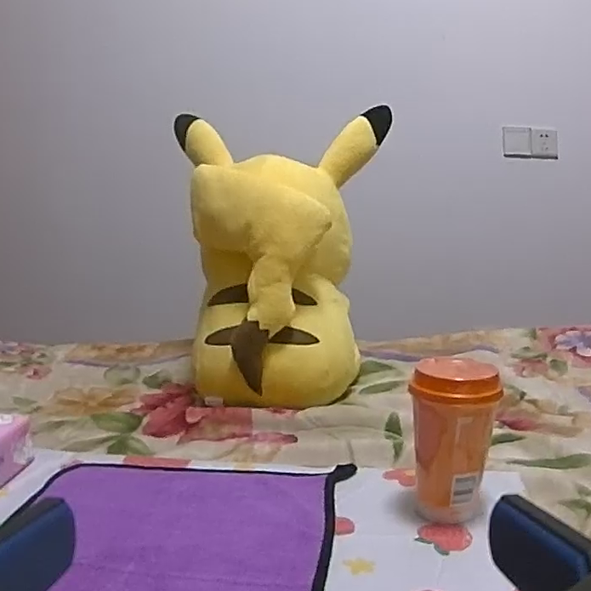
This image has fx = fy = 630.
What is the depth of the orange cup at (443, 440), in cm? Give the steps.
Actual size: about 6.4 cm
Edges: (415, 440), (490, 440)
Size in the image = 490 - 415 = 75 px
Distance from the camera = focal length * actual size / size in the image = 630 * 6.4 / 75 = 53.8 cm
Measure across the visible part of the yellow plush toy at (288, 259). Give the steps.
Actual size: about 35.6 cm
Edges: (284, 157), (295, 407)
Size in the image = sqrt((295 - 284)^2 + (407 - 157)^2) = 250 px
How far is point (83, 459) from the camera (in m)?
0.679
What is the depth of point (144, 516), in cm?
55.1
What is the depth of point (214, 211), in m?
0.827
